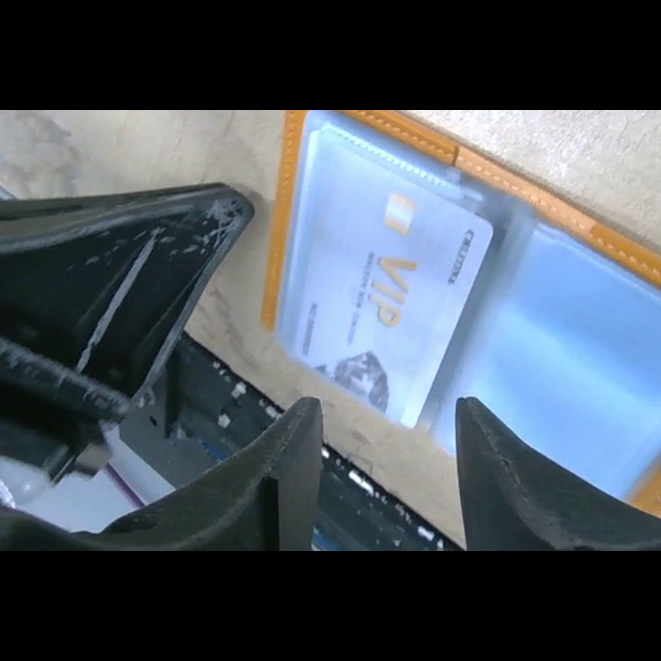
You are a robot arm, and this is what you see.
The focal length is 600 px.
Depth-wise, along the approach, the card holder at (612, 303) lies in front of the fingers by 0.8 inches.
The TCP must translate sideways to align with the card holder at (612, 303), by 2.2 inches to the right.
